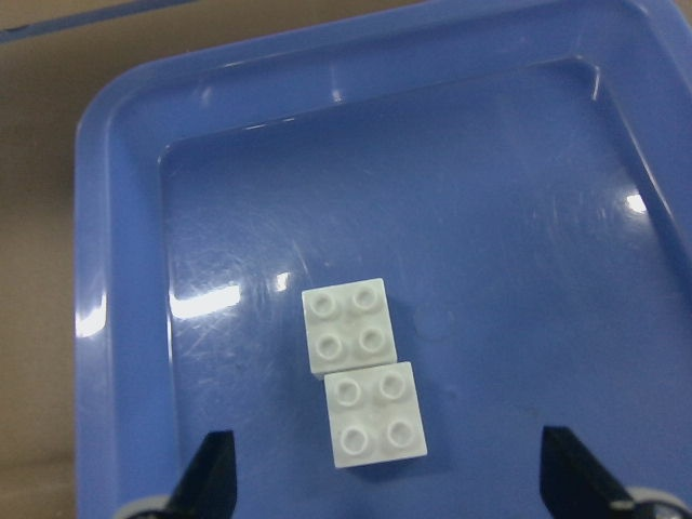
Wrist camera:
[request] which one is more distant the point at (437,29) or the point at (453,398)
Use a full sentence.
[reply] Of the point at (437,29) and the point at (453,398), the more remote from the camera is the point at (437,29).
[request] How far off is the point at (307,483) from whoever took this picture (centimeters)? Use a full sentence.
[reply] The image puts the point at (307,483) at a depth of 23.8 cm.
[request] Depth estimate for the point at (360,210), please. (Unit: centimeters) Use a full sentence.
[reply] The z-distance from the camera to the point at (360,210) is 26.5 cm.
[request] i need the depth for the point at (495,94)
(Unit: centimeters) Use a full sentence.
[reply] The z-distance from the camera to the point at (495,94) is 26.8 cm.
